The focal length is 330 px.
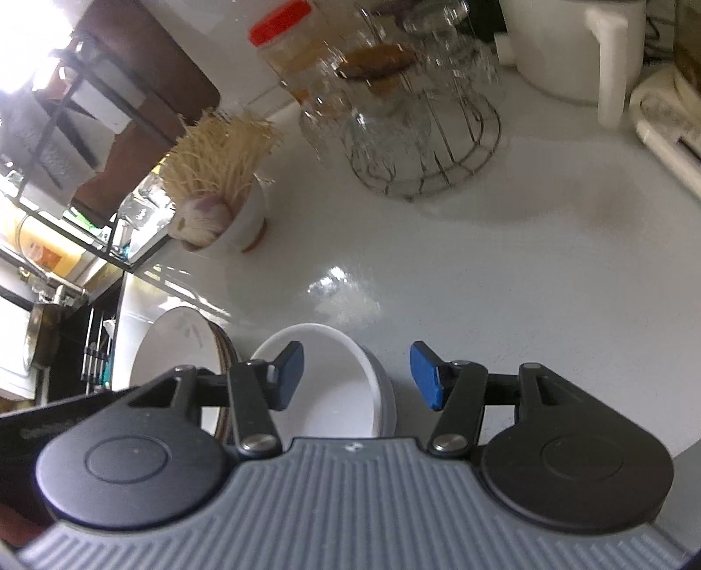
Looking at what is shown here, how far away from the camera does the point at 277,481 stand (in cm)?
4.5

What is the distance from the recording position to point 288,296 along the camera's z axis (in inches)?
12.52

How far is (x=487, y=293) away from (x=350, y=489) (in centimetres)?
21.3

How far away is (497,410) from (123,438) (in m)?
0.212

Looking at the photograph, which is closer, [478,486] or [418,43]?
[478,486]

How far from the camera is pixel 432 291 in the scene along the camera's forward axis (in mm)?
253

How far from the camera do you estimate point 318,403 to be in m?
0.247

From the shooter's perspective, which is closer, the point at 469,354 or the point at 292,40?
the point at 469,354

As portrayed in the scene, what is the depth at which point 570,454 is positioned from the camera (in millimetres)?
45

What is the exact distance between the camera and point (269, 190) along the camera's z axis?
1.346 ft

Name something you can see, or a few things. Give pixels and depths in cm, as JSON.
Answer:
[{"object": "plate", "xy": [175, 347], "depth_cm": 32.6}]

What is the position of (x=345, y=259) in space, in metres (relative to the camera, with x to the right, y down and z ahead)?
(-0.010, -0.012, 0.304)

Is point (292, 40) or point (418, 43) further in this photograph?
point (292, 40)

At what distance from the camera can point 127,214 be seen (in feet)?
1.620

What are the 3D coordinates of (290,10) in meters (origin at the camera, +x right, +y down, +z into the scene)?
(-0.081, -0.321, 0.297)

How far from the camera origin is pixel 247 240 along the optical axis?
13.45 inches

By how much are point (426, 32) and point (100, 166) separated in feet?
1.528

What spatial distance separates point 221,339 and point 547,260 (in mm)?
283
